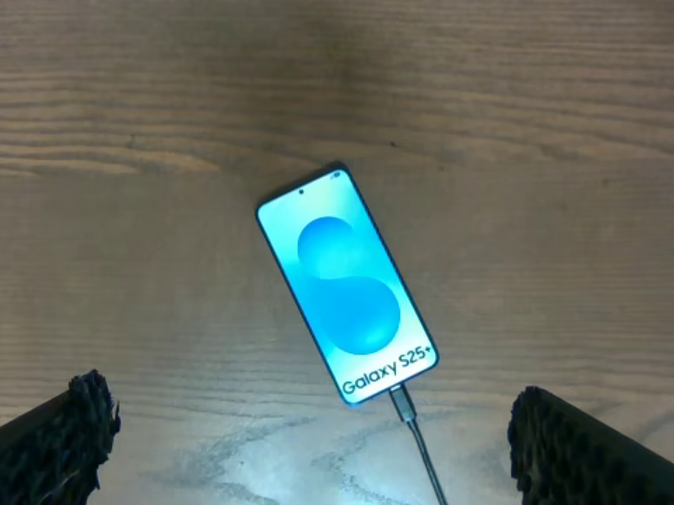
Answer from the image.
Input: Which is the closer of the two, the spot at (615, 305) or the spot at (597, 479)? Tell me briefly.
Output: The spot at (597, 479).
Input: Depth reading at the spot at (659, 326)? Answer in a sentence.
Output: That's 13.6 inches.
Input: From this vantage point, how far off is the spot at (567, 375)? Answer in a sentence.
Output: It's roughly 13.3 inches from the lens.
Input: How far is the spot at (44, 310) from where the picture was taken? Tell me briefly.
Output: 12.5 inches from the camera.
Input: What's the camera depth reading for the spot at (305, 421)? Tell me briefly.
Output: Estimated at 12.7 inches.
